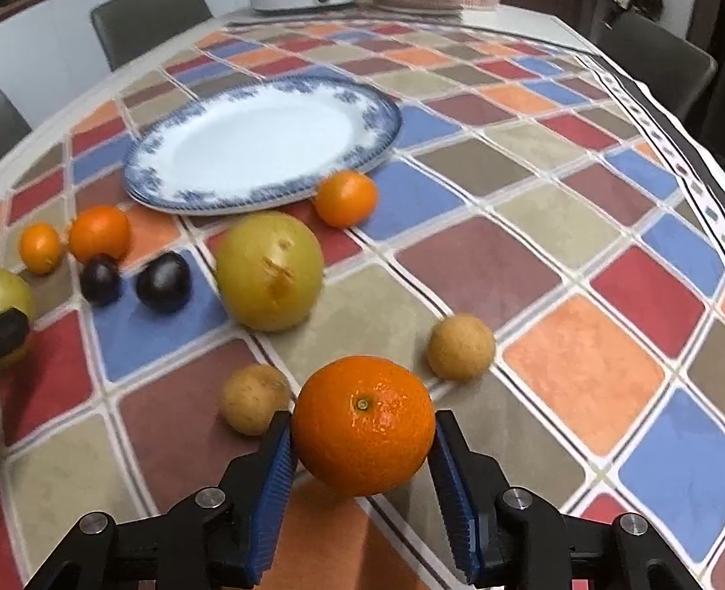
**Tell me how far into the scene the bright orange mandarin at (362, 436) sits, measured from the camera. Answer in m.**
Looks like 0.096 metres.

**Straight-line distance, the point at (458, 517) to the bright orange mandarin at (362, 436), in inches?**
Looks like 1.3 inches.

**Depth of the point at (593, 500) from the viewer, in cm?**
Estimated at 12.6 centimetres.

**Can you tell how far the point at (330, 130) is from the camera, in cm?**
Its depth is about 30.0 centimetres.

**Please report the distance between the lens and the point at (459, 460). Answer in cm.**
Close to 8.6 centimetres.

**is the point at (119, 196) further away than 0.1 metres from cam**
Yes.

